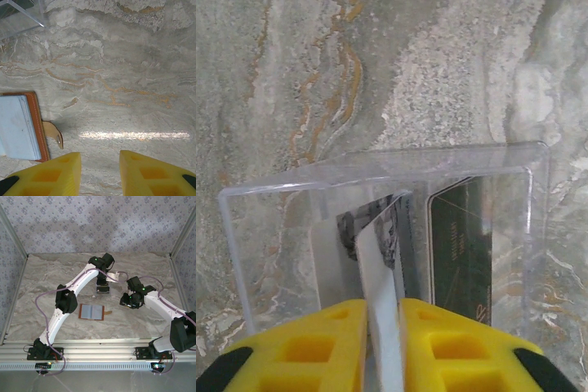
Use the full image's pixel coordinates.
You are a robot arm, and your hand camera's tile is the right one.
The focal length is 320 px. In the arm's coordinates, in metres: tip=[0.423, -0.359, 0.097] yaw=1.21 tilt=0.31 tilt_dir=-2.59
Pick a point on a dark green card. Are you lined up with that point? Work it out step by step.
Dark green card: pixel (459, 245)
Where the gripper would land: (418, 230)
Error right in the image: about 0.020 m
Error up in the image: about 0.009 m, ignoring height (the point only appears below the landing spot because of the viewpoint)
Image right, in the arm's axes = (cos(yaw), sin(yaw)) = (cos(1.21), sin(1.21)) = (0.353, 0.936)
Image up, in the arm's axes = (-sin(yaw), cos(yaw)) = (-0.936, 0.353)
Move = error right * image right + error up * image up = 0.020 * (0.353, 0.936) + 0.009 * (-0.936, 0.353) = (-0.001, 0.022) m
Target = tip + move = (0.423, -0.359) + (-0.001, 0.022) = (0.422, -0.337) m
Length of the move = sqrt((-0.001)^2 + 0.022^2) = 0.022 m
Lined up (within 0.02 m)? 0.022 >= 0.02, so no
